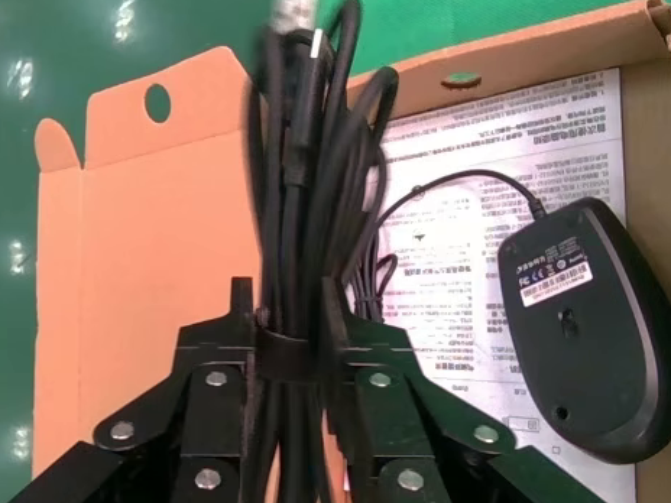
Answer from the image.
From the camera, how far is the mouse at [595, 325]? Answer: Roughly 10.0 in
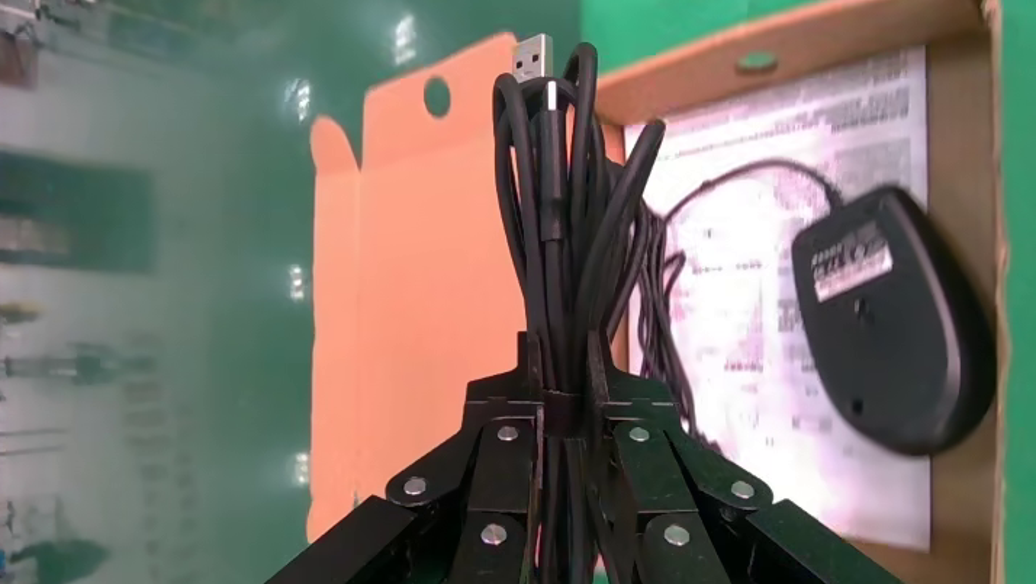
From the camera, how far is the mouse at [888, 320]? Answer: Roughly 9.7 in
